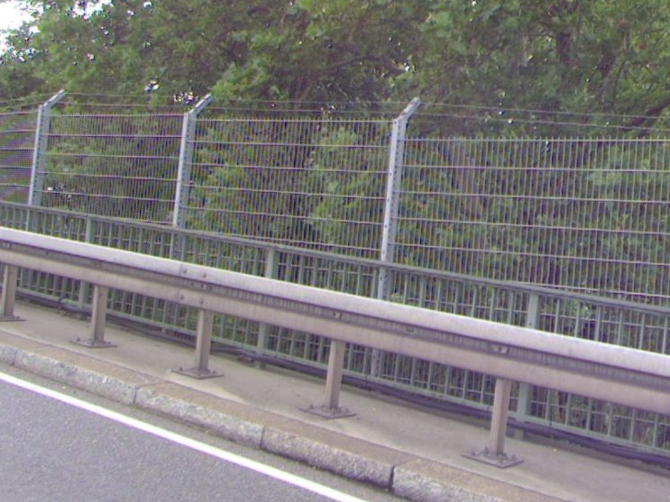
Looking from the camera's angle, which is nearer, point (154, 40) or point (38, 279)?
point (38, 279)

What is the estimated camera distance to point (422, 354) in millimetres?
5554

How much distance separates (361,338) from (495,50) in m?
3.45

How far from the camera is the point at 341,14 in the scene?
8705mm

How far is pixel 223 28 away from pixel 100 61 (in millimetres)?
1914

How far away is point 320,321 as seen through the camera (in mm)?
6185

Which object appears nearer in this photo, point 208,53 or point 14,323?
point 14,323

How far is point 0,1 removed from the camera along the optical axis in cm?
2096

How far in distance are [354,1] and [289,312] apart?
391 centimetres

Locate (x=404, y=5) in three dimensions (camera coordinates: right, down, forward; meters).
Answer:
(0.63, -2.08, 7.79)

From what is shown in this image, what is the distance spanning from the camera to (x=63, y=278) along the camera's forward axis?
811cm

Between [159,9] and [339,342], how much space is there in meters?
9.35

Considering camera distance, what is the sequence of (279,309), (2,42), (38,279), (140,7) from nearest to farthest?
(279,309) → (38,279) → (140,7) → (2,42)

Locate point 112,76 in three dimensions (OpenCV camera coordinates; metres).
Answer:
(-3.17, -2.48, 13.80)

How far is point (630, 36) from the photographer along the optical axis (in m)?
8.02

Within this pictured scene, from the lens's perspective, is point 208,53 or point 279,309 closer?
point 279,309

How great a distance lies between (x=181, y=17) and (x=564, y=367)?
927 centimetres

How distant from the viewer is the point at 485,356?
5296mm

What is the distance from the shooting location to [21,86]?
55.2ft

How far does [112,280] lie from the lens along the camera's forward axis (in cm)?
765

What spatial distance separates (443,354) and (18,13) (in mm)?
16442

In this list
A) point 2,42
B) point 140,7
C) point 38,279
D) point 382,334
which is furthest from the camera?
point 2,42

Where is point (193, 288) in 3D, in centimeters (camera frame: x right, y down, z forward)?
(-104, 28, 711)
